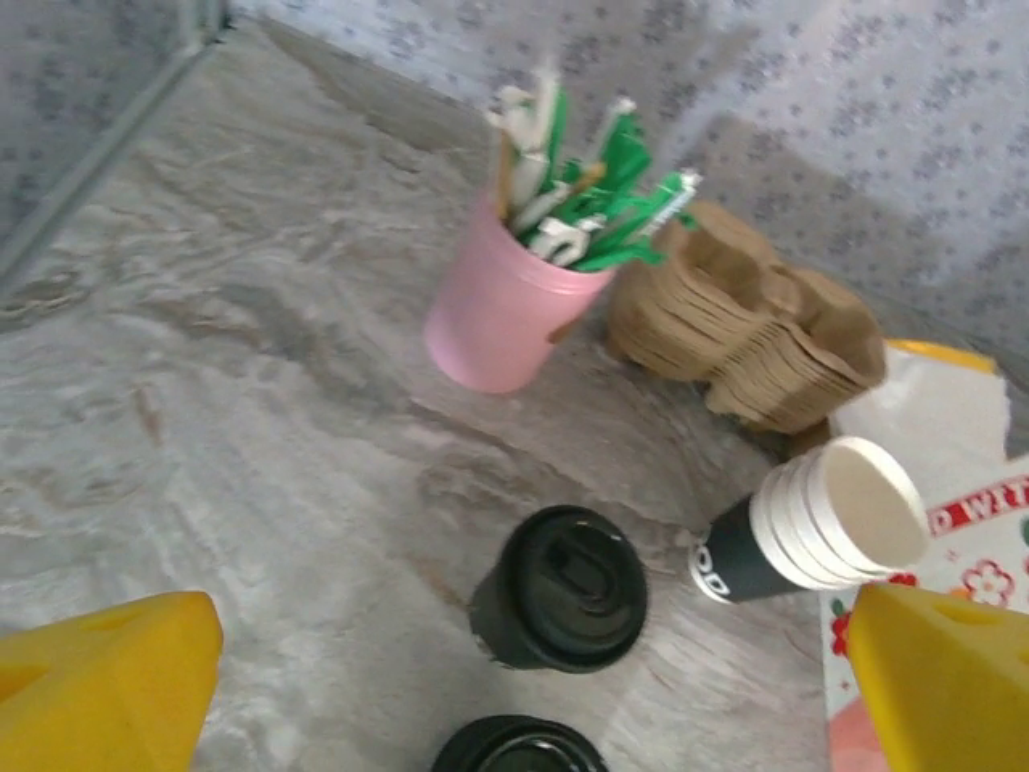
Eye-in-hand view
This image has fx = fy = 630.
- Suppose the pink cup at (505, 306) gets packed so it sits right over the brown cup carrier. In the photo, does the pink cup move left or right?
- Right.
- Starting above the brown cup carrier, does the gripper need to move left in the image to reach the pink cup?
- Yes.
